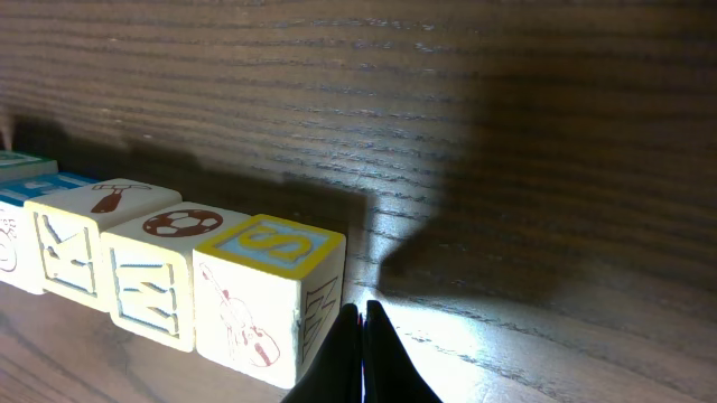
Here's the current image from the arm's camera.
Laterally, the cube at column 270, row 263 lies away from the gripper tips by 1.9cm left.
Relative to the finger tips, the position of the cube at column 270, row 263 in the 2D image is higher.
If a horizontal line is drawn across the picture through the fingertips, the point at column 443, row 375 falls below it.
